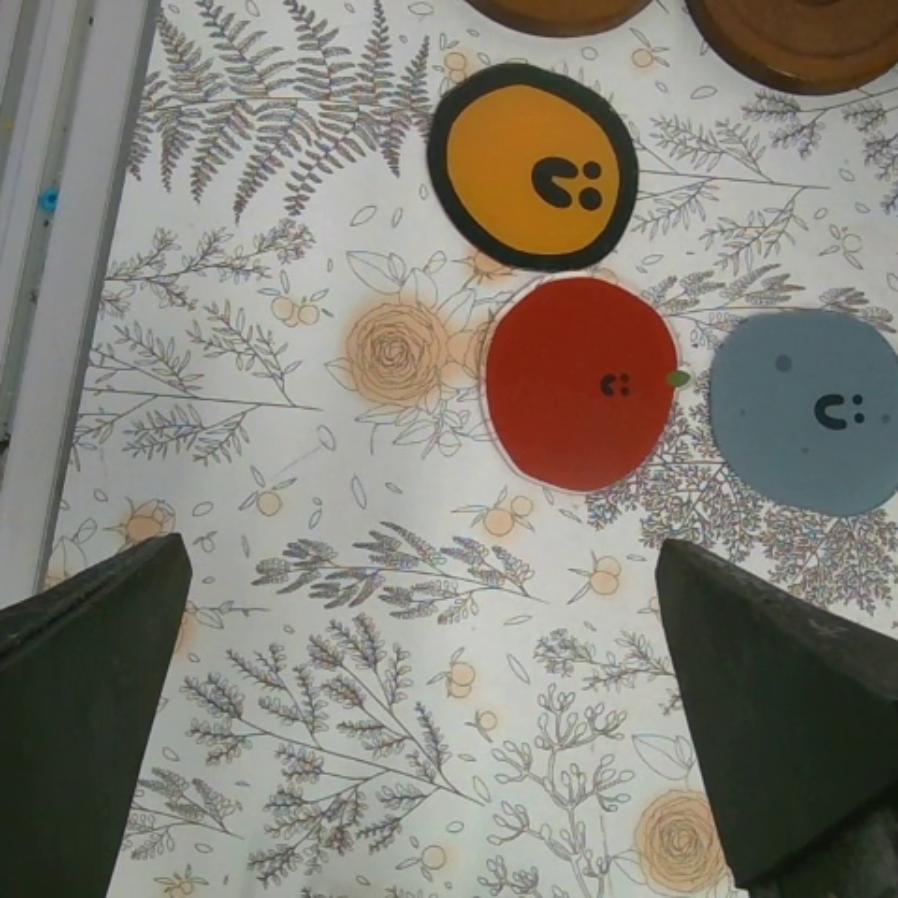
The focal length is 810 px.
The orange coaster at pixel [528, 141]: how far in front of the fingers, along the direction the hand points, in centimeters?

22.8

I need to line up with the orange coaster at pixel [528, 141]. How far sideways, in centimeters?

right: 4.2

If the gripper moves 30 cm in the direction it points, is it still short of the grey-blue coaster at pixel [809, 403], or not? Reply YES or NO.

NO

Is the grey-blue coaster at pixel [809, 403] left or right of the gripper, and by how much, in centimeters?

right: 15.6

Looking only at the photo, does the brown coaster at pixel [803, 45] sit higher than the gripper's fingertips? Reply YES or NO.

YES

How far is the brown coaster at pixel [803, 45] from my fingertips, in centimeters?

30.4

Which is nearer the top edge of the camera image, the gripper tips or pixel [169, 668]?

the gripper tips

